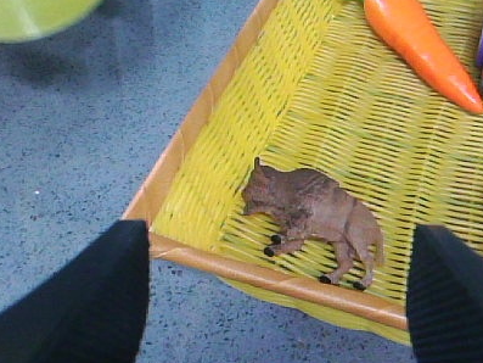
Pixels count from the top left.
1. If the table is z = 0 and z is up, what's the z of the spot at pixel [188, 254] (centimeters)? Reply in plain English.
Its height is 7.6 centimetres.
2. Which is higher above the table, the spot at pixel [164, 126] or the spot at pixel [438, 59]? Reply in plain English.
The spot at pixel [438, 59] is higher.
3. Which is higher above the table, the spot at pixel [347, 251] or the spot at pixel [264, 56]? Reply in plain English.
The spot at pixel [264, 56] is higher.
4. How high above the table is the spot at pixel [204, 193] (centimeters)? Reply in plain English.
Its height is 4.4 centimetres.
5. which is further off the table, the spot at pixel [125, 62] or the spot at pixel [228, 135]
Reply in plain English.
It's the spot at pixel [228, 135].
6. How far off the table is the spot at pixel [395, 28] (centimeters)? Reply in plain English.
It's 3.1 centimetres up.
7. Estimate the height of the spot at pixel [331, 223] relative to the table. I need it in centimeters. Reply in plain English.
Its height is 3.7 centimetres.
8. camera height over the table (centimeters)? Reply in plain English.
The camera is at 31.3 centimetres.
